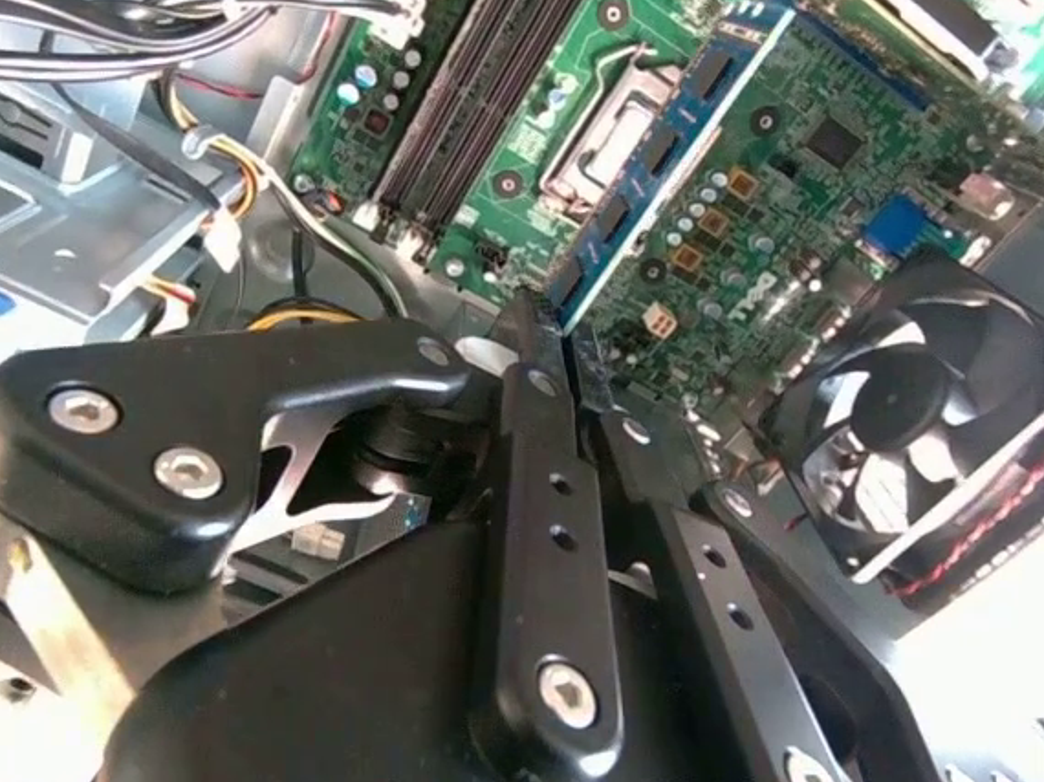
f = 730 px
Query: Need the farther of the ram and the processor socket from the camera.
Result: The processor socket
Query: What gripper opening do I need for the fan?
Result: 9.4 cm
